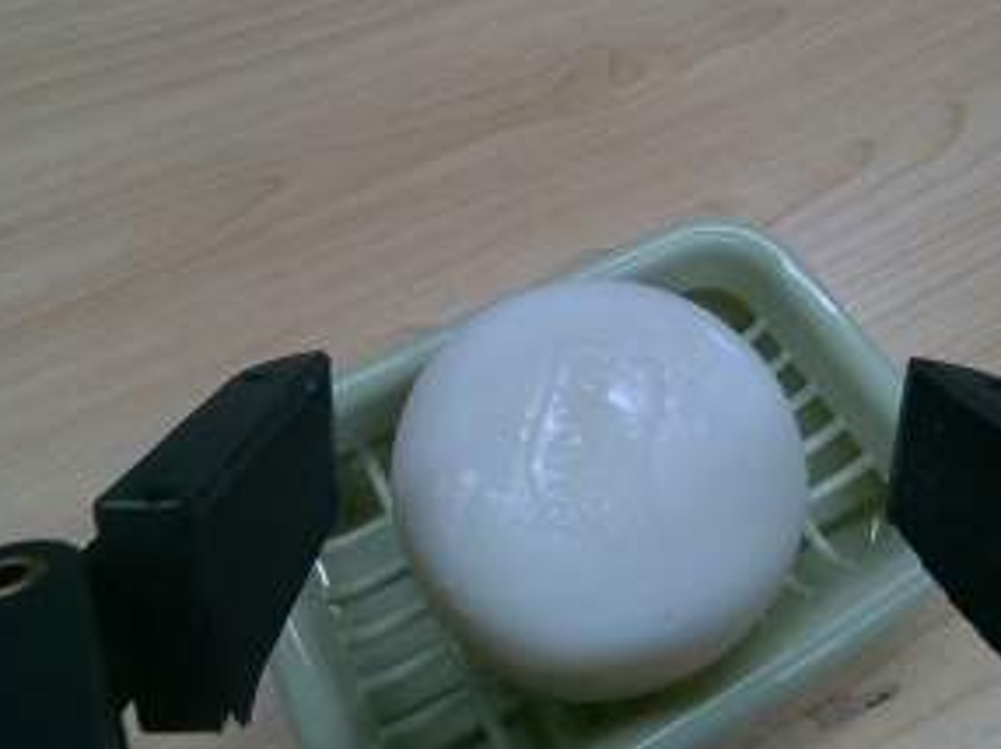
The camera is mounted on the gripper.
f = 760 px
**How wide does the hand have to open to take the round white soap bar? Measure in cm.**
It measures about 6.2cm.

